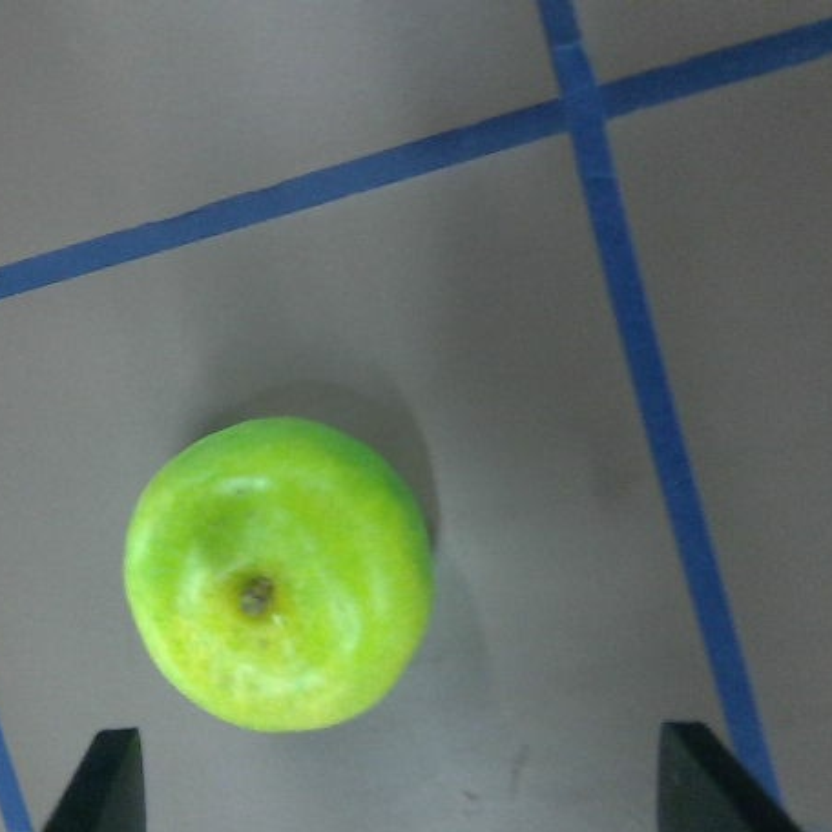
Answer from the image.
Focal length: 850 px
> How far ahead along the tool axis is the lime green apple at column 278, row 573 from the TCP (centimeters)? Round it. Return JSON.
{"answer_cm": 6}
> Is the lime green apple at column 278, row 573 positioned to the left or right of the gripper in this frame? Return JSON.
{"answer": "left"}
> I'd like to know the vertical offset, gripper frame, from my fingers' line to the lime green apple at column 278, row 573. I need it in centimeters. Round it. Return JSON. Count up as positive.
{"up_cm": 2}
